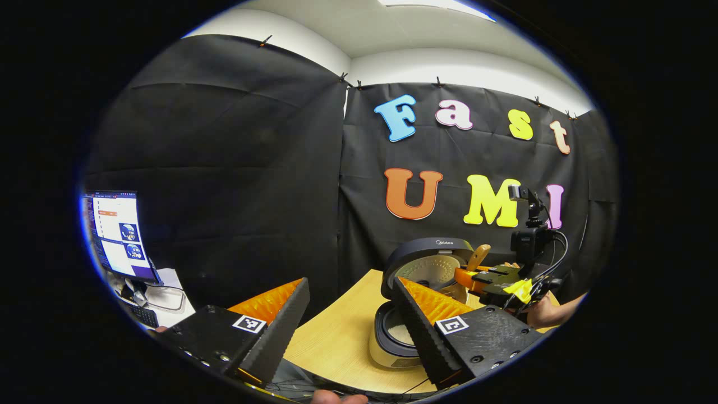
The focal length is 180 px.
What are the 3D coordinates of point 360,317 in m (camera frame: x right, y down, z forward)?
(0.007, 0.434, 0.489)

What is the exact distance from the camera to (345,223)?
107.1 cm

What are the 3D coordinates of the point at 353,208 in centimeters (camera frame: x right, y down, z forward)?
(-3.0, 3.0, 103.1)

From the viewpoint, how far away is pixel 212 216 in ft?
1.638

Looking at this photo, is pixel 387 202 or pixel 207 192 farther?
pixel 387 202

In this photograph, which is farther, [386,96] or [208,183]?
[386,96]

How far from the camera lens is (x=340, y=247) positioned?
42.97 inches

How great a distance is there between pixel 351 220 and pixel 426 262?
2.368ft

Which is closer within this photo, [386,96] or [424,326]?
[424,326]

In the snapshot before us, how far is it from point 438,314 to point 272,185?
0.766 metres

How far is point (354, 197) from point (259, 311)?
0.948 m

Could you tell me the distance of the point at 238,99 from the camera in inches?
17.97

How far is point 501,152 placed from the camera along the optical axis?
704mm

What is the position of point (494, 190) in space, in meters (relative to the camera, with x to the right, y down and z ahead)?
(0.714, -0.080, 0.740)

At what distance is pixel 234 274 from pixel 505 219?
133.1 cm

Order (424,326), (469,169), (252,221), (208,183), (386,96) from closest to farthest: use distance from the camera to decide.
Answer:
1. (424,326)
2. (208,183)
3. (252,221)
4. (469,169)
5. (386,96)

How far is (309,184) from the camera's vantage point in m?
0.873

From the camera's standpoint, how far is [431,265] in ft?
1.184

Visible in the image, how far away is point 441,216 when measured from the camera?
868mm

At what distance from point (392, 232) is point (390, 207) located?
0.158m

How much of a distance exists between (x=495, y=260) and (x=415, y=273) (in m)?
0.699

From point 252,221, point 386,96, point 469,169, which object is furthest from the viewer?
point 386,96

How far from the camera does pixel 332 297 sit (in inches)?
42.59
